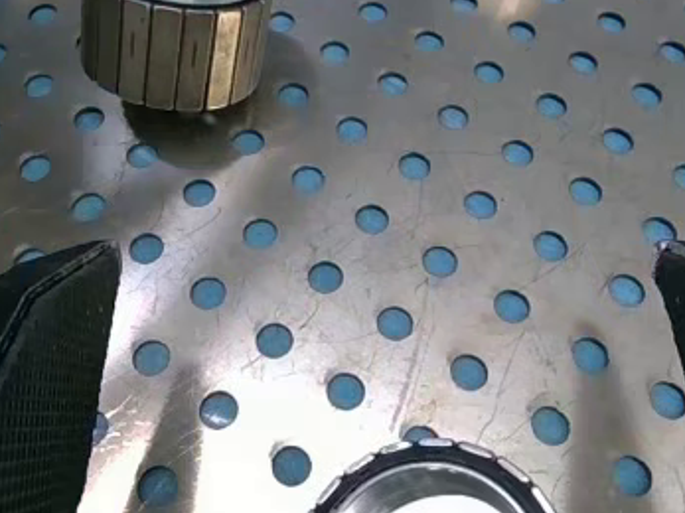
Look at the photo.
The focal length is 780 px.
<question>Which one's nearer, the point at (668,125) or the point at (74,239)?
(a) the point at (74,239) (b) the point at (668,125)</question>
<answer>(a)</answer>
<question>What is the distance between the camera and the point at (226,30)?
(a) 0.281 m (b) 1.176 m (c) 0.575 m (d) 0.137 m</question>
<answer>(d)</answer>
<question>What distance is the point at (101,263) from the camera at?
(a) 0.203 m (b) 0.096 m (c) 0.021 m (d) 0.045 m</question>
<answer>(b)</answer>
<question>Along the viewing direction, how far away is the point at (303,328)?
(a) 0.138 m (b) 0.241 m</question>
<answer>(a)</answer>
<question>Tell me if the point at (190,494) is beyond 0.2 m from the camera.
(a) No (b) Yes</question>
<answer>(a)</answer>
